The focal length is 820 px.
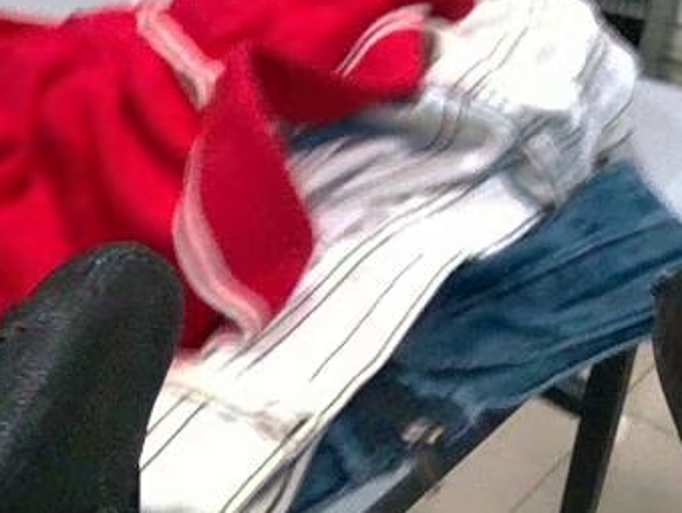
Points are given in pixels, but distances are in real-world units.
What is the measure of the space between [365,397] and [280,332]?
3.6 cm

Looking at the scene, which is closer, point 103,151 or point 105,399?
point 105,399

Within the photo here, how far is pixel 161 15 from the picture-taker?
1.250 feet

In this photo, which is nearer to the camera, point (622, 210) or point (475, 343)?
point (475, 343)

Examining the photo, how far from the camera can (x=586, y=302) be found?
0.30 m

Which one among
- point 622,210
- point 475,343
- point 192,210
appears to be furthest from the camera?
point 622,210

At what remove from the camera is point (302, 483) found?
0.23 meters

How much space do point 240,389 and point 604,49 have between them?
281mm

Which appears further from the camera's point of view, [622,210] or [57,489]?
[622,210]

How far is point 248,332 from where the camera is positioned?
24.0 cm

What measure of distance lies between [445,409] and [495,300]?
57 millimetres

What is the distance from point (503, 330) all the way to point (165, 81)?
0.534 feet

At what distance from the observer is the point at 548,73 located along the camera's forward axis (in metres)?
0.36

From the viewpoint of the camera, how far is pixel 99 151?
28.0 centimetres

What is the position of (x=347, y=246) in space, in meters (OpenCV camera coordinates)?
(0.002, -0.003, 0.292)

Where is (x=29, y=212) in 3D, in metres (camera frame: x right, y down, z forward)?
(-0.103, -0.014, 0.271)

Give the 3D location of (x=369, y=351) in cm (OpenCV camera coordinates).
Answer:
(0.8, 2.8, 24.4)

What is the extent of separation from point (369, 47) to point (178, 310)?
0.840 feet

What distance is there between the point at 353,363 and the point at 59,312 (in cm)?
16.8

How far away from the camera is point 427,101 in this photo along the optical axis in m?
0.33

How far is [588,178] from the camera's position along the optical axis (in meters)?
0.37

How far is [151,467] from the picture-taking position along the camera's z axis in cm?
20.0

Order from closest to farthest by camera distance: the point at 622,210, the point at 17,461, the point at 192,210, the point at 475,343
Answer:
1. the point at 17,461
2. the point at 192,210
3. the point at 475,343
4. the point at 622,210
